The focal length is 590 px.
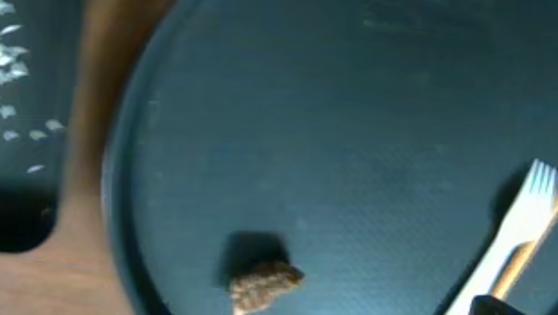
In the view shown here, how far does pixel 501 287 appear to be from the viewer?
0.42 metres

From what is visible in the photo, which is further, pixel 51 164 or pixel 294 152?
pixel 294 152

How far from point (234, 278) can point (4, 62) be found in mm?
191

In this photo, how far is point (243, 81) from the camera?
0.34 m

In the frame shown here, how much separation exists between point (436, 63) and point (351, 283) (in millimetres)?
152

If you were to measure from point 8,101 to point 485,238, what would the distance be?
0.32 m

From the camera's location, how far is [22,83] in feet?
1.03

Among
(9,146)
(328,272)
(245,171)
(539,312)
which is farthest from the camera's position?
(539,312)

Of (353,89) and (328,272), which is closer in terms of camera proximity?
(353,89)

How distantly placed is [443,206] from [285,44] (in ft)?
0.50

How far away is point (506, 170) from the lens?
40.1 cm

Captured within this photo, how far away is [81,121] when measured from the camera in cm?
32.9

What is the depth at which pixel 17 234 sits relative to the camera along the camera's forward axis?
321mm

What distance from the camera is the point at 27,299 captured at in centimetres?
35.1

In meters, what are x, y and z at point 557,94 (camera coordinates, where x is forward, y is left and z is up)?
(0.394, -0.179, 0.042)

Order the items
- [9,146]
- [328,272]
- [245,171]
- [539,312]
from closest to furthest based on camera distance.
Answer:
[9,146] → [245,171] → [328,272] → [539,312]

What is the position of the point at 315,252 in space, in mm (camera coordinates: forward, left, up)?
(385, -23, -61)

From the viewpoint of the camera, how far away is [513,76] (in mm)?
384

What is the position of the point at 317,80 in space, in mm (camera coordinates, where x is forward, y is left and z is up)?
(354, -22, 47)

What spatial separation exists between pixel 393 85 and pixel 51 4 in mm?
207

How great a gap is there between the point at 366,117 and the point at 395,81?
28 millimetres

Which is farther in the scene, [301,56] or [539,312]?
[539,312]

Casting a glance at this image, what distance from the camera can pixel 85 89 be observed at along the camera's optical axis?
0.33 meters
